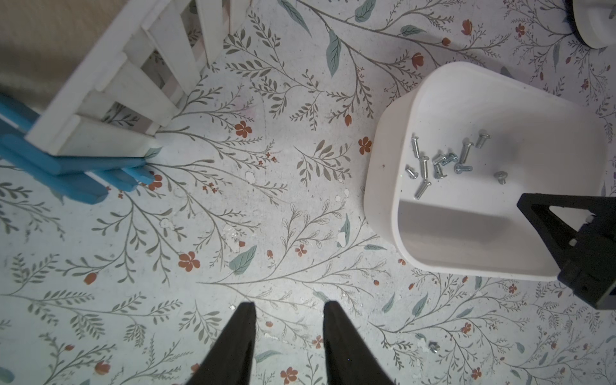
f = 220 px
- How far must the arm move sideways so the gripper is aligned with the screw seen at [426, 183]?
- right by 15.0 centimetres
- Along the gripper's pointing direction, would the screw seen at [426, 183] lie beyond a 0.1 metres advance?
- yes
